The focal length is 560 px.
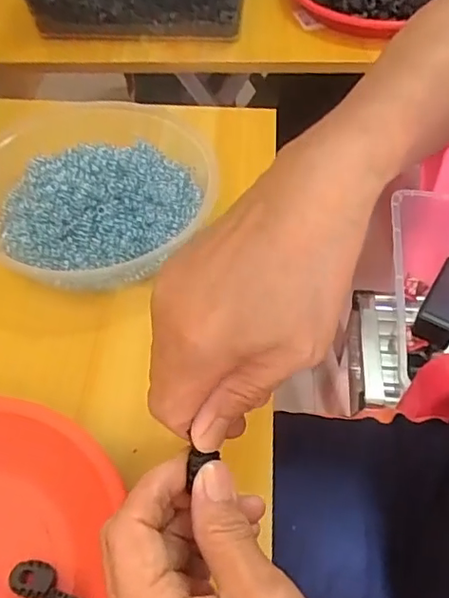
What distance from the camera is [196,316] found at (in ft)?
0.701

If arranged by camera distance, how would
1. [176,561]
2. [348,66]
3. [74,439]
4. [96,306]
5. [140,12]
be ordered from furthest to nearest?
[140,12] > [348,66] > [96,306] > [74,439] > [176,561]

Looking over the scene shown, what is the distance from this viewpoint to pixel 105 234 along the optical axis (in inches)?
16.47

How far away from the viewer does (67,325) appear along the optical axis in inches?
15.64

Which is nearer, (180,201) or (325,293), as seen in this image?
(325,293)

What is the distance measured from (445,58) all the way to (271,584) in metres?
0.247

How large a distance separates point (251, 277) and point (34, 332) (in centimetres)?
23.3

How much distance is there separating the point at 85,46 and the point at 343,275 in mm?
602

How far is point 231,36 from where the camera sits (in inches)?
26.35

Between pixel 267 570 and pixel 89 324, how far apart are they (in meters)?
0.232

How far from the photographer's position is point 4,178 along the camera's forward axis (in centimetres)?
46.8

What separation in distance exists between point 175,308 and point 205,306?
1.4 cm

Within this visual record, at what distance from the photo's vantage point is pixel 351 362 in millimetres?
933

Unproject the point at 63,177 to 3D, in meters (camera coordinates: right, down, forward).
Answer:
(-0.122, -0.093, 0.432)

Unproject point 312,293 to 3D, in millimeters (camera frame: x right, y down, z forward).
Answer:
(34, -2, 216)

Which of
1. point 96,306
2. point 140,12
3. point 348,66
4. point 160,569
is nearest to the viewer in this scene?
point 160,569

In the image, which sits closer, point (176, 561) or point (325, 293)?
point (325, 293)

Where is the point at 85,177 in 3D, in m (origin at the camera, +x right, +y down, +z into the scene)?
(-0.105, -0.093, 0.432)

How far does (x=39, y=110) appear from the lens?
51.7 centimetres

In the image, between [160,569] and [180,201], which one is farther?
[180,201]

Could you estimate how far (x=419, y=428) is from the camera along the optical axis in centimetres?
45.2

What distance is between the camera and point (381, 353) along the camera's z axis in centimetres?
74.5

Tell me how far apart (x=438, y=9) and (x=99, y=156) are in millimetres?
265
